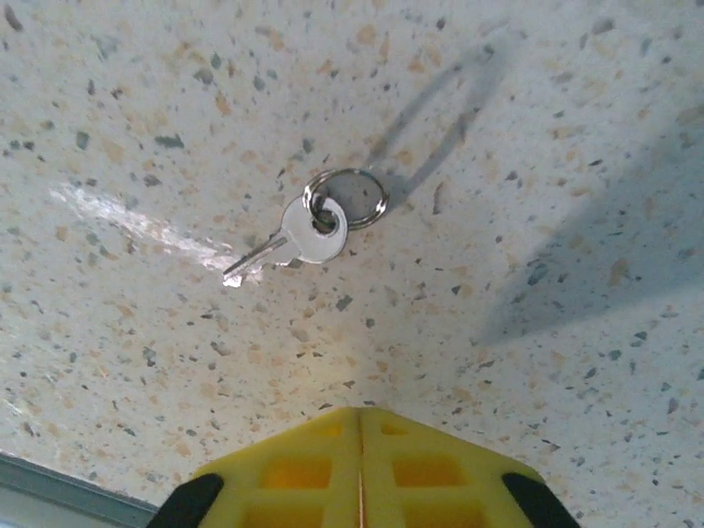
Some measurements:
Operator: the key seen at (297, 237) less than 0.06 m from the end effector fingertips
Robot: yes
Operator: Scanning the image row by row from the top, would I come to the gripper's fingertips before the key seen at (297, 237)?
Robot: no
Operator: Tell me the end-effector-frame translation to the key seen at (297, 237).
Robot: 0.013 m to the left, 0.038 m up and 0.016 m forward
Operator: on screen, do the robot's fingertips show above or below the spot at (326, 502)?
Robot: above
